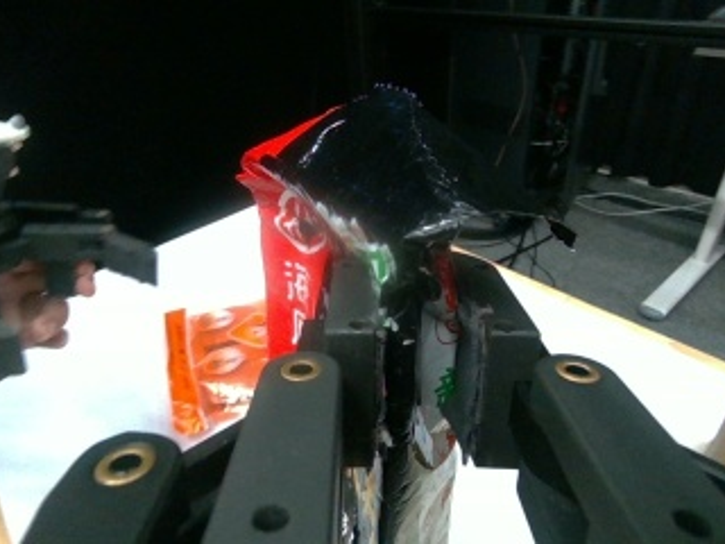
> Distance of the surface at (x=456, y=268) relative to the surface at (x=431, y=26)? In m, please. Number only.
1.400
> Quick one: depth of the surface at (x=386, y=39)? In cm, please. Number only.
152.2
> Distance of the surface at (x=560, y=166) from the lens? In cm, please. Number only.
176.1
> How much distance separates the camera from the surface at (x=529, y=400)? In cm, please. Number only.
7.4
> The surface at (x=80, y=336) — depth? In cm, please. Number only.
51.9
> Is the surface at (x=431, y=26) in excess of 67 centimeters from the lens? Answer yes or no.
yes
